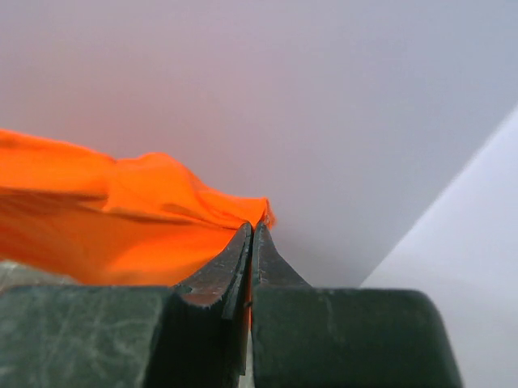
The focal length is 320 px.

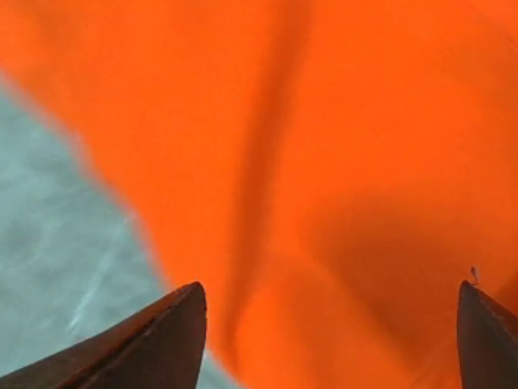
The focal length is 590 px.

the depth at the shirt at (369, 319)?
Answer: Roughly 19.3 centimetres.
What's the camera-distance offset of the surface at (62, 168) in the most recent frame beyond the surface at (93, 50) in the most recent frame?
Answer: Roughly 2.9 centimetres.
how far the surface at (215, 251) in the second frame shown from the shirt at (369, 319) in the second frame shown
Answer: Roughly 5.6 centimetres.
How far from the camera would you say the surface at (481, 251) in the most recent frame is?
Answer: Roughly 17.1 centimetres.
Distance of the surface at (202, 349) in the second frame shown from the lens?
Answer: Roughly 14.8 centimetres.
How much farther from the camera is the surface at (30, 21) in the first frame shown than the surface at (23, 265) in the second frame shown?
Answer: 12.0 centimetres.
